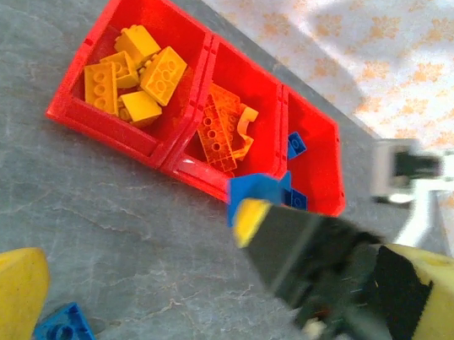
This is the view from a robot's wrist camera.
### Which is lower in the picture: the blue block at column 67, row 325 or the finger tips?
In the picture, the blue block at column 67, row 325 appears lower than the finger tips.

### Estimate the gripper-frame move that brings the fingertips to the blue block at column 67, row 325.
To land the fingertips on the blue block at column 67, row 325, translate the gripper 10.7 centimeters to the left, 16.0 centimeters down and 9.1 centimeters forward.

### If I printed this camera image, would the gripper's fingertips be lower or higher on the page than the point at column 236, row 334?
In the camera image, the gripper's fingertips appear higher than the point at column 236, row 334.

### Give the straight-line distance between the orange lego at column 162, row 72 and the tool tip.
The distance separating the orange lego at column 162, row 72 from the fingertips is 29.6 centimeters.

